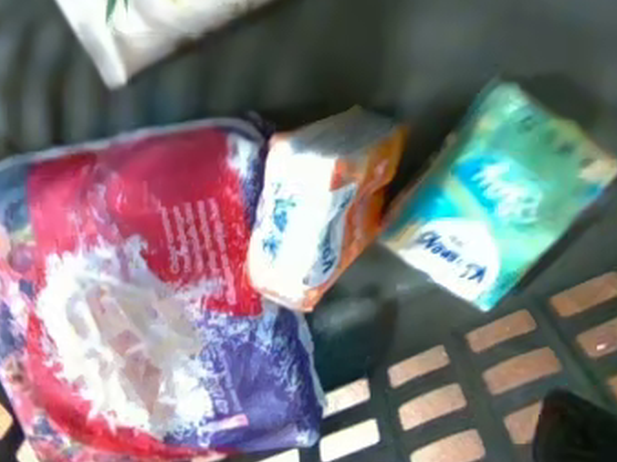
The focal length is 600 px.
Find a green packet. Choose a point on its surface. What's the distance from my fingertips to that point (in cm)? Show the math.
Where the fingertips would meet: at (242, 428), depth ≈ 9.5 cm
Green packet: at (495, 199), depth ≈ 21.0 cm
Ahead = object depth - fingertip depth = 21.0 - 9.5 = 11.5 cm
Right of the fingertips ≈ 8.9 cm
Down from the fingertips ≈ -4.0 cm
Distance = √(ahead² + right² + down²) = √(11.5² + 8.9² + (-4.0)²) = 15.1 cm
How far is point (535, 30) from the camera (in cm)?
21.5
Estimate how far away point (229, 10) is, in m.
0.194
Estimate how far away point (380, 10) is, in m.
0.217
